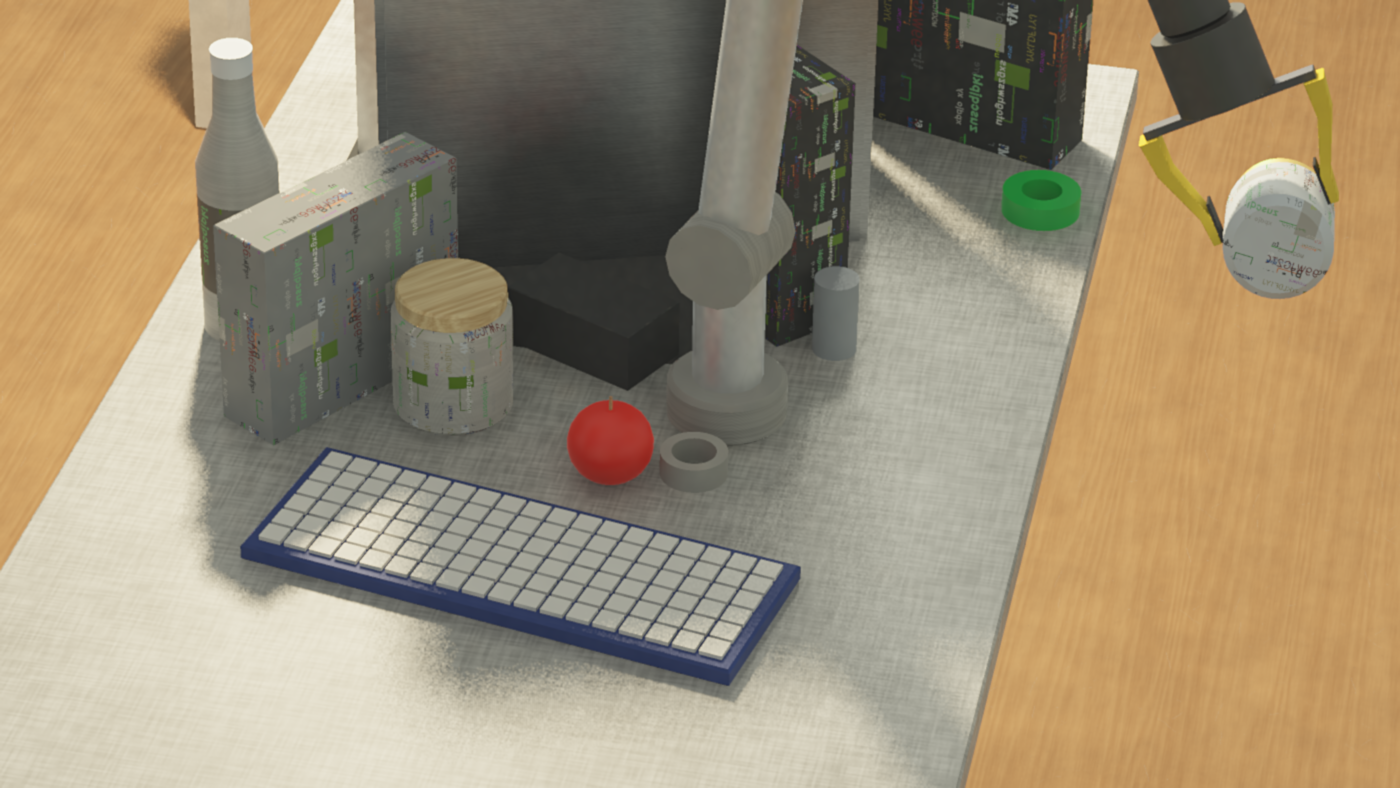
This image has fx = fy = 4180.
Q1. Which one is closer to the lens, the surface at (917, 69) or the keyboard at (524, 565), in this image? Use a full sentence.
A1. Checking the surface at (917, 69) against the keyboard at (524, 565), the one with less depth is the keyboard at (524, 565).

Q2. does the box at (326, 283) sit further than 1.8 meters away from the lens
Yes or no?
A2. yes

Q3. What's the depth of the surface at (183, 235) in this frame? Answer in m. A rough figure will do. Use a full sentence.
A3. Measured from the camera, the surface at (183, 235) is 4.5 meters away.

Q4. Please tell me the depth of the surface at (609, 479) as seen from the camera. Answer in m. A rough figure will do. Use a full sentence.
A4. The distance from the camera to the surface at (609, 479) is 2.9 meters.

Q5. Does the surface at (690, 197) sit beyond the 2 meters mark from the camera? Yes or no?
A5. yes

